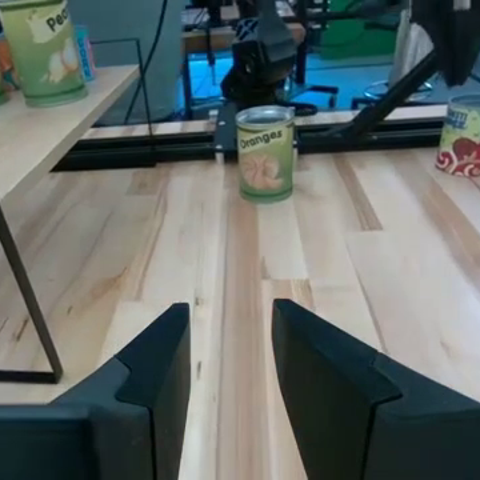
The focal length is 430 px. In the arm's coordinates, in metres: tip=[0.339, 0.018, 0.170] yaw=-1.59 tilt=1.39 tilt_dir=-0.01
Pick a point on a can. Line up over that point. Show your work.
Can: pixel (263, 122)
Where the gripper would land: below the picture
Gap right in the picture ≈ 0.069 m
Gap up in the picture ≈ 0.406 m
Picture right, in the arm's axes = (cos(yaw), sin(yaw)) = (cos(-1.59), sin(-1.59)) = (-0.019, -1.000)
Picture up, in the arm's axes = (-sin(yaw), cos(yaw)) = (1.000, -0.019)
Move = gap right · picture right + gap up · picture up = 0.069 · (-0.019, -1.000) + 0.406 · (1.000, -0.019) = (0.405, -0.077) m
Target = tip + move = (0.339, 0.018) + (0.405, -0.077) = (0.744, -0.059) m
Distance to move = √(0.405² + (-0.077)²) = 0.412 m
Lined up to begin with (within 0.02 m)? 0.412 ≥ 0.02, so no
